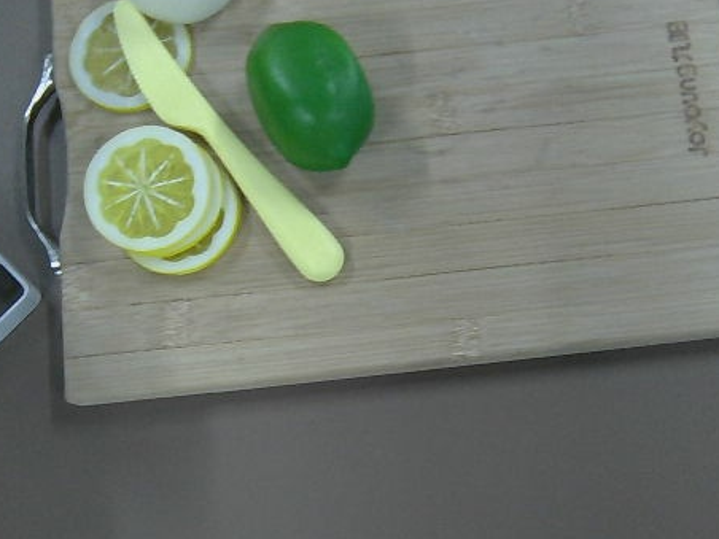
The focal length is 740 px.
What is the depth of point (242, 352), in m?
0.340
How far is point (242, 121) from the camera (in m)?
0.354
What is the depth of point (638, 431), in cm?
34.7
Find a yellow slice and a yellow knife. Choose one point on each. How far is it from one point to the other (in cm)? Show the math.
Yellow slice: at (153, 186), depth ≈ 33.5 cm
Yellow knife: at (180, 105), depth ≈ 34.6 cm
Difference across the image ≈ 4.2 cm
Depth difference = 34.6 - 33.5 = 1.1 cm
Distance = √(difference across the image² + depth difference²) = √(4.2² + 1.1²) = 4.3 cm
